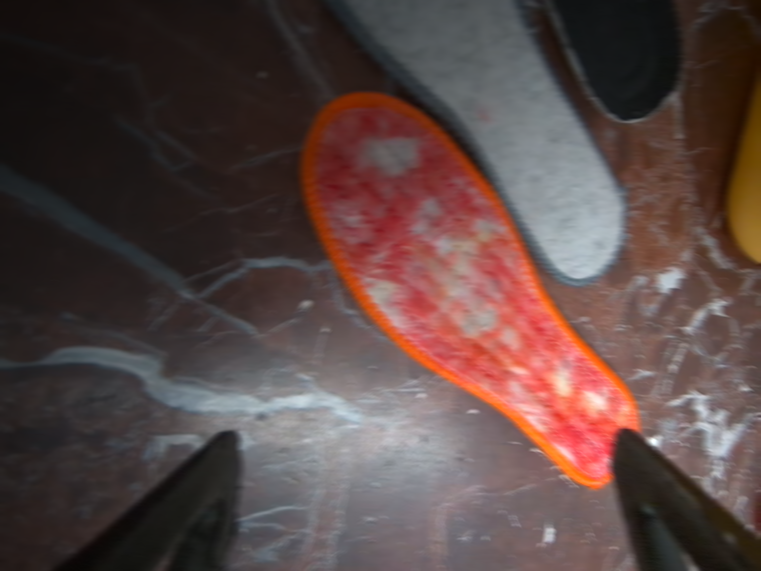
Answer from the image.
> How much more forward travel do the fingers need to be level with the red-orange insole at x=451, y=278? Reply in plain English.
Close to 0.076 m.
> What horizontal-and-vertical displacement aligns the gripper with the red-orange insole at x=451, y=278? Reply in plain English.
0.011 m to the right and 0.001 m up, then it's aligned.
